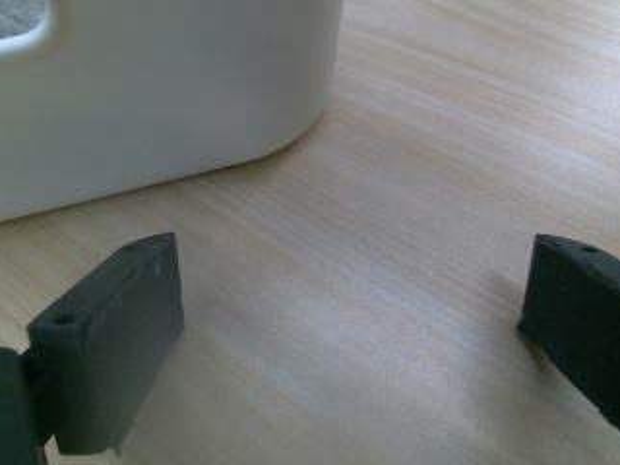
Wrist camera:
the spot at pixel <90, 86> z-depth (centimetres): 7.9
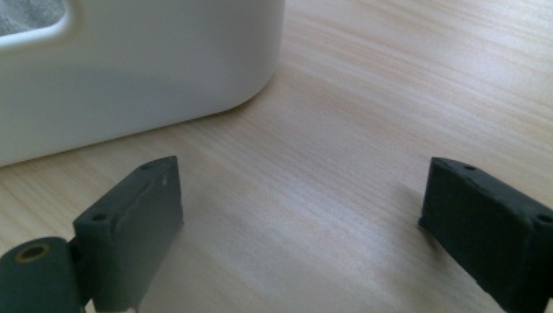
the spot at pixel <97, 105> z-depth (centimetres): 9.1
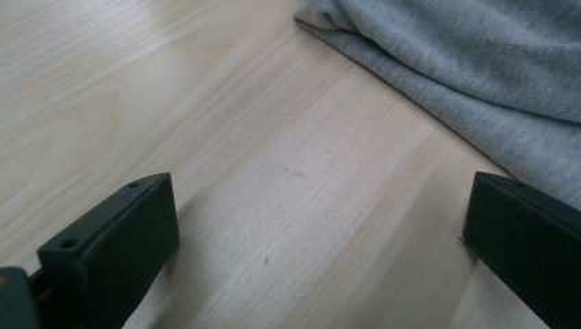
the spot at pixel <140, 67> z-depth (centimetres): 13.0
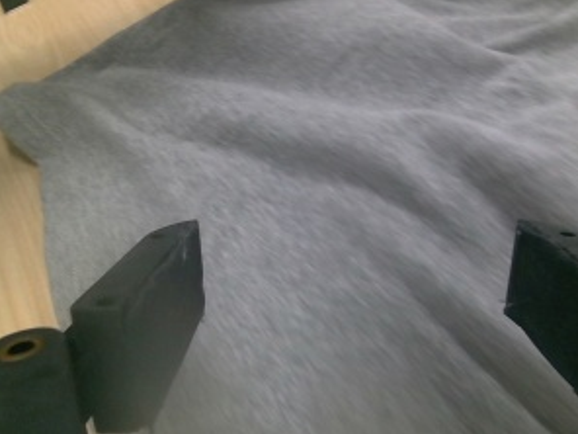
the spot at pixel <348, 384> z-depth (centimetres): 13.4
